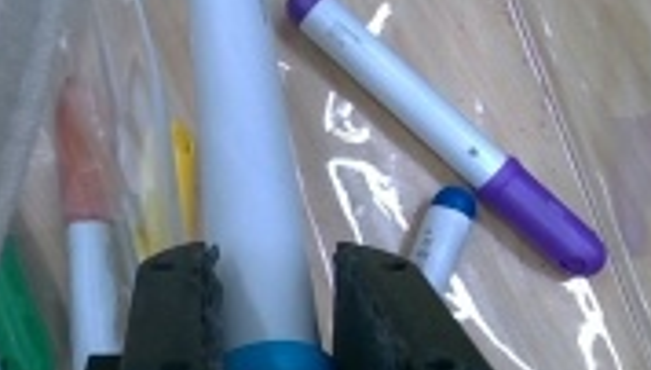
* **estimated 3D distance, the blue marker at (250, 364) to the smaller blue-capped marker at (437, 232) (cm):** 16.5
* **camera-to-blue marker at (250, 364) distance (cm):** 10.5
* **the smaller blue-capped marker at (437, 232) camera depth (cm):** 26.4
* **distance from camera to the purple-capped marker at (448, 133) (cm):** 27.4
* **the spot at pixel (382, 1) or the spot at pixel (144, 364) farther away:** spot at pixel (382, 1)
* **the spot at pixel (451, 177) observed depth (cm):** 28.2
* **depth to the spot at pixel (265, 141) (cm):** 15.6
* **the spot at pixel (488, 181) depth (from camera) (cm):** 27.3
